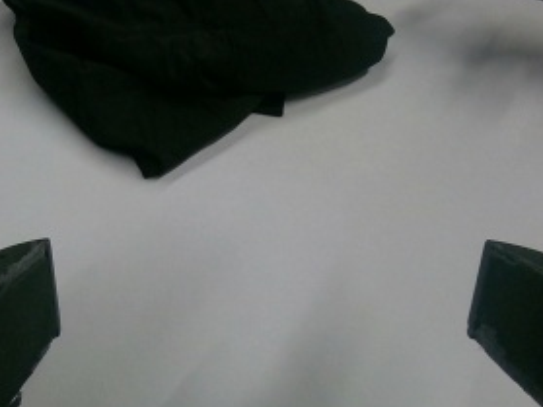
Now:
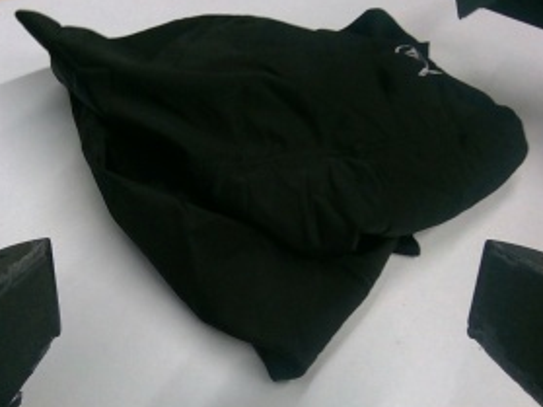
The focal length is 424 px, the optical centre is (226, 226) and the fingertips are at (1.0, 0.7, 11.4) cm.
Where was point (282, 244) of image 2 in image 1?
[153, 84]
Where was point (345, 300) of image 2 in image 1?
[205, 128]
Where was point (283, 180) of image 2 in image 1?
[154, 40]
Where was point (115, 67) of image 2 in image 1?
out of view
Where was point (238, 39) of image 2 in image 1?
out of view
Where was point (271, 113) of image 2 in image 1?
out of view
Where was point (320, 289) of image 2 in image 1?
[184, 117]
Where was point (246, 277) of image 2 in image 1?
[125, 107]
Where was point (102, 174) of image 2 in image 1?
[24, 46]
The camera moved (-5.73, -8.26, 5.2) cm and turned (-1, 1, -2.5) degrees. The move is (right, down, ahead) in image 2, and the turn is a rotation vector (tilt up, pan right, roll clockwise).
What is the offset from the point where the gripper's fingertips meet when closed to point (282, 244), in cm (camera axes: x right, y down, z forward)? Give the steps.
Same point in image 1: (153, 84)
Lens distortion: small
Without the rotation = (153, 84) rotated by (1, -1, 2.5) degrees = (151, 72)
Shift in y = 72 - 244 = -172 px
Pixels from centre = 72 - 226 = -154 px
Depth = (focal length * move down - pixels from centre * move ahead) / shift = (424 * (-8.26) - (-154) * 5.2) / (-172) = (-3502.24 - (-800.8)) / (-172) = -2701.44 / (-172) = 15.7 cm
Right of the camera = (x - centre x) * depth / focal length = (282 - 226) * 15.7 / 424 = 2.1 cm
Down from the camera = (y - centre y) * depth / focal length = (244 - 226) * 15.7 / 424 = 0.7 cm
From the fingertips = (right, down, depth) - fingertips = (2.1, 0.7, 15.7) - (1.0, 0.7, 11.4) = (1.1, 0.0, 4.3) cm
Between the fingers? no
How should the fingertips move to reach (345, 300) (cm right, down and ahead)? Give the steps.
Same point in image 1: (205, 128)
Lens distortion: small
Without the rotation = (205, 128) rotated by (1, -1, 2.5) degrees = (202, 119)
Shift in y = 119 - 300 = -181 px
Pixels from centre = 119 - 226 = -107 px
Depth = (focal length * move down - pixels from centre * move ahead) / shift = (424 * (-8.26) - (-107) * 5.2) / (-181) = (-3502.24 - (-556.4)) / (-181) = -2945.84 / (-181) = 16.3 cm
Right of the camera = (x - centre x) * depth / focal length = (345 - 226) * 16.3 / 424 = 4.6 cm
Down from the camera = (y - centre y) * depth / focal length = (300 - 226) * 16.3 / 424 = 2.8 cm
From the fingertips = (right, down, depth) - fingertips = (4.6, 2.8, 16.3) - (1.0, 0.7, 11.4) = (3.6, 2.1, 4.9) cm
Between the fingers? no
